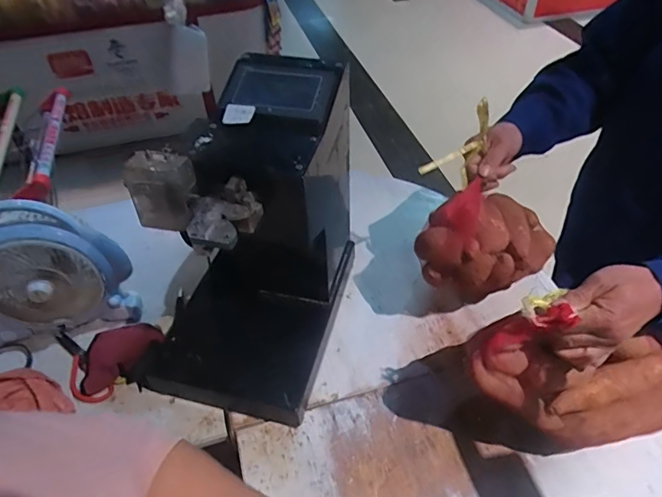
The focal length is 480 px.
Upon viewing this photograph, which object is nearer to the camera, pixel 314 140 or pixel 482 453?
pixel 314 140

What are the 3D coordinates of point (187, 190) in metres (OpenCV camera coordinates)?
(-0.171, -0.069, 0.573)

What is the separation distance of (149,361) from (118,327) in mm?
159

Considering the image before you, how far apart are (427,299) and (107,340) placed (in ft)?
1.879

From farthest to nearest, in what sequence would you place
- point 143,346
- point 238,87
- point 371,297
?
point 371,297 → point 143,346 → point 238,87

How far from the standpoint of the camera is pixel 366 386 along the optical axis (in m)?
0.776

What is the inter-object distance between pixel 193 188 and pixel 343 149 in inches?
9.62

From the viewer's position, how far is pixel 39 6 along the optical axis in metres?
2.194

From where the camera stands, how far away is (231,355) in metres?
0.740

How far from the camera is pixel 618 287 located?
49.8cm

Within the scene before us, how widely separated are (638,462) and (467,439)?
0.752ft

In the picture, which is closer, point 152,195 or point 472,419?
point 152,195

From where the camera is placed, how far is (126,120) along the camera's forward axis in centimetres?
251.5

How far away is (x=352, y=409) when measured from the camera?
0.748 metres

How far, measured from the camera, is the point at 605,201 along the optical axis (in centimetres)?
83.6

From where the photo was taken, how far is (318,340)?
2.429ft

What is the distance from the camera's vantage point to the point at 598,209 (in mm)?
860

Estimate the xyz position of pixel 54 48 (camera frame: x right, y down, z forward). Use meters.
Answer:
(-1.270, -0.916, 2.212)

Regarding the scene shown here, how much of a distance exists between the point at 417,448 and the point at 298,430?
17.8cm

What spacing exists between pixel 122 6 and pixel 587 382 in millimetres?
2419

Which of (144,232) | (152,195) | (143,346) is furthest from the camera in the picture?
(144,232)

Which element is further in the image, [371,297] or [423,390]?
[371,297]

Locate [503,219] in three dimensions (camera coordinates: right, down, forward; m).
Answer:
(0.263, -0.044, 0.727)
